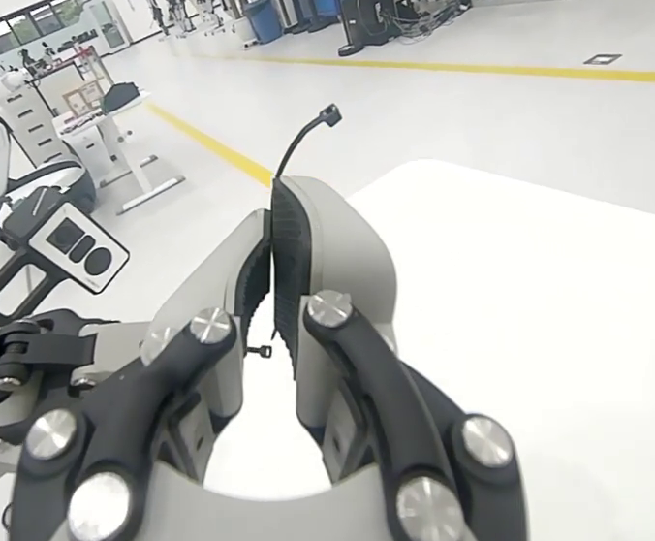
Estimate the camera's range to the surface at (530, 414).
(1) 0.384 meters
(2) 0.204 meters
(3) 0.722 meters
1

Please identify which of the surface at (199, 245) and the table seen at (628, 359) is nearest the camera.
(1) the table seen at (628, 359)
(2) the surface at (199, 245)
1

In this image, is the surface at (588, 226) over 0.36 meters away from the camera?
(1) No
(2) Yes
2

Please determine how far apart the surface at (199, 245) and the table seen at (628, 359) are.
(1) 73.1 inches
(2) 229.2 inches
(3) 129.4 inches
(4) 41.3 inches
1

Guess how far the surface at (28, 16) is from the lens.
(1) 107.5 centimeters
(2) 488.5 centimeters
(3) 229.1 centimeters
2

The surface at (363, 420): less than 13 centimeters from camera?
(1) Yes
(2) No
1

